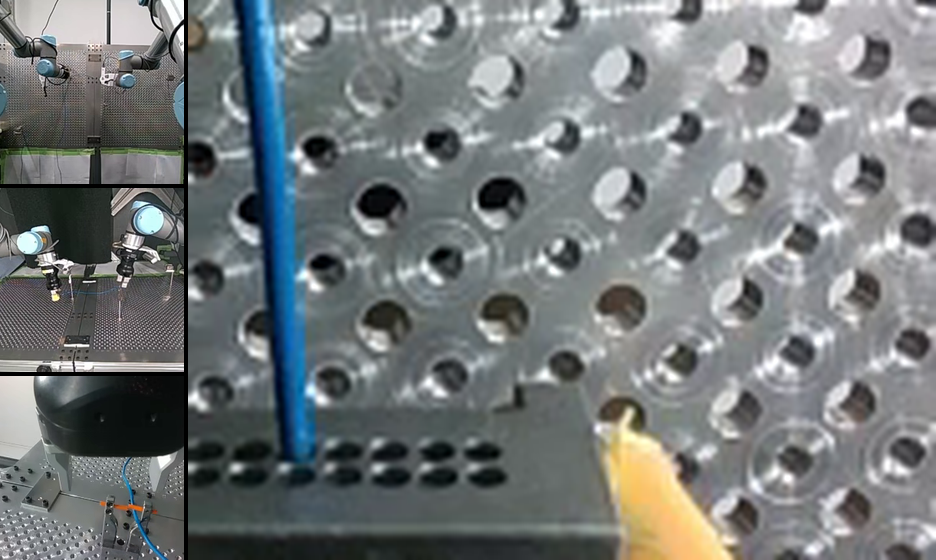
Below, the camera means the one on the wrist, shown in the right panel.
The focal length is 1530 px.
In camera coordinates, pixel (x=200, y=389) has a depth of 25.5 centimeters.
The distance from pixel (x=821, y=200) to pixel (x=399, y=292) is 7.2 centimeters.
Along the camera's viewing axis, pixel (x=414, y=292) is 25.5 centimeters out.
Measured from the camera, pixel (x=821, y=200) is 26.7 centimeters away.
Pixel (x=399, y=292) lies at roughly 25.5 centimeters from the camera.
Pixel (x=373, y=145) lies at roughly 24.7 centimeters from the camera.
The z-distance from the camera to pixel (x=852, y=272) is 27.2 centimeters.
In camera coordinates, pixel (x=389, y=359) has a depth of 25.8 centimeters.
